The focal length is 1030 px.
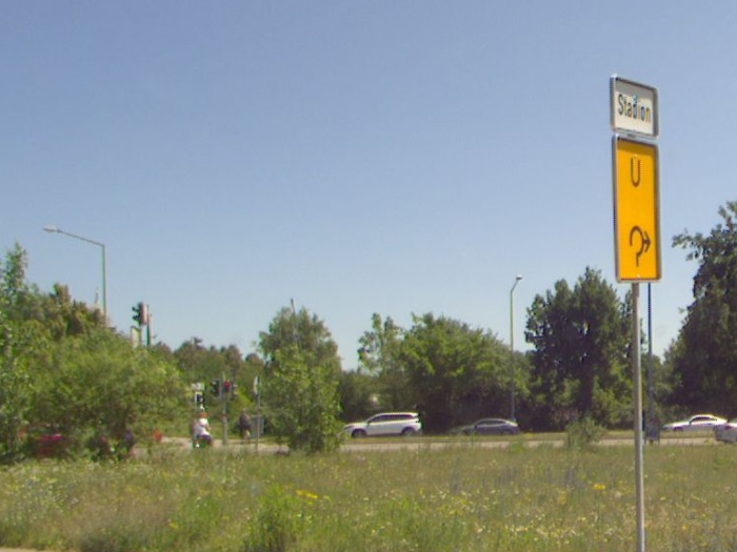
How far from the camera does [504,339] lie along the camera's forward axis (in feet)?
249

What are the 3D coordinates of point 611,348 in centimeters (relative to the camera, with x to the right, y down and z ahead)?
(1604, 443, 6724)

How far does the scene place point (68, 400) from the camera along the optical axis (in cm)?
2715

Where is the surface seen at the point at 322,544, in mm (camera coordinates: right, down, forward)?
(-429, 2442, 9852)

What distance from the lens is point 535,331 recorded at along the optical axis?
69946 mm

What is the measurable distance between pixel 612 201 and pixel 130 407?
2335 centimetres

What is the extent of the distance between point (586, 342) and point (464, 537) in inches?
2342

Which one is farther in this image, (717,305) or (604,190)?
(717,305)

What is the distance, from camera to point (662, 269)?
7.13m

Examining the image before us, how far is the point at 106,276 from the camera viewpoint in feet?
180

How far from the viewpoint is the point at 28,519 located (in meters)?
12.6

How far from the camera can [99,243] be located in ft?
180

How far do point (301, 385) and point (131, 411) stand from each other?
18.5 feet

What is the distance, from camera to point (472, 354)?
218ft

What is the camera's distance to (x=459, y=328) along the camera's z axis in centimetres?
7356

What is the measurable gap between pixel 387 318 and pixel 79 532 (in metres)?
60.7

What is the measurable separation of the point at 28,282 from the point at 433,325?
42.8 m

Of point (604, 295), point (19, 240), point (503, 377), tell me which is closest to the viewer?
point (19, 240)

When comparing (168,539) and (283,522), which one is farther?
(168,539)

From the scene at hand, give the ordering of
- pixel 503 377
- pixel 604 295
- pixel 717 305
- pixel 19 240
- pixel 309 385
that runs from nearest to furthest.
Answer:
pixel 19 240, pixel 309 385, pixel 717 305, pixel 604 295, pixel 503 377

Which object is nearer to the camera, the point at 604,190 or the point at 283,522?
the point at 604,190

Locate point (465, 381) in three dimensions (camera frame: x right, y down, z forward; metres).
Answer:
(6.52, 6.70, 69.40)

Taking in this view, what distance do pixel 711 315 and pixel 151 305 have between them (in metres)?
23.9
